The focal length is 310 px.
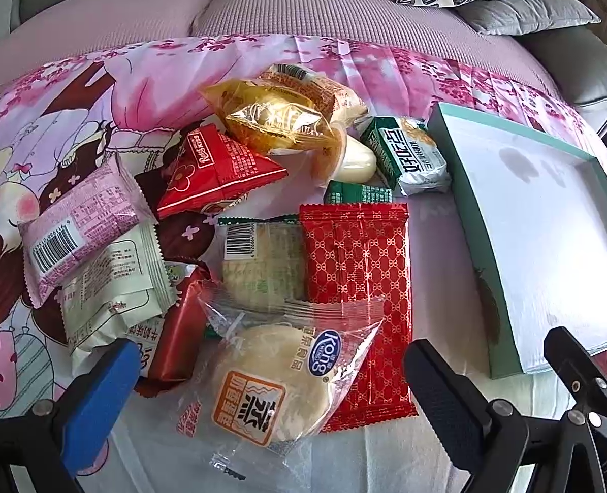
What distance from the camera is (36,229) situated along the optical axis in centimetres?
14.4

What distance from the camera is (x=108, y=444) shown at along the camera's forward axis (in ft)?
0.407

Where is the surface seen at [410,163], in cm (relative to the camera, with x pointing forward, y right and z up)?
(21.0, 7.8, 5.9)

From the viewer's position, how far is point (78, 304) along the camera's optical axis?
142 millimetres

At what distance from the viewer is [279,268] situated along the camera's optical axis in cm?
17.0

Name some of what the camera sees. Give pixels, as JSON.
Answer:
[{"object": "clear bun packet", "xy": [271, 391]}]

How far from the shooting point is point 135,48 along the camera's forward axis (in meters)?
0.313

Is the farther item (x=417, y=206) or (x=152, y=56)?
(x=152, y=56)

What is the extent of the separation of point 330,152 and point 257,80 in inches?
4.00

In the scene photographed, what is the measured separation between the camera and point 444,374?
0.083 meters

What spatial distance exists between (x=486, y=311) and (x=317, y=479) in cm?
14.9

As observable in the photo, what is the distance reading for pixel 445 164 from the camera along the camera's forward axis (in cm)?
21.8

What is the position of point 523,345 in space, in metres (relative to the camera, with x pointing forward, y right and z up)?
(0.178, 0.163, -0.070)

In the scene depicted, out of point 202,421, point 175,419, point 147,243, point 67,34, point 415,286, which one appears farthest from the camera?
point 67,34

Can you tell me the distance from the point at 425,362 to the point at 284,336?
2.27 inches

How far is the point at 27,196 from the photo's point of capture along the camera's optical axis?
7.40 inches

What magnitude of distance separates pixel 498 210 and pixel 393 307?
0.156 meters
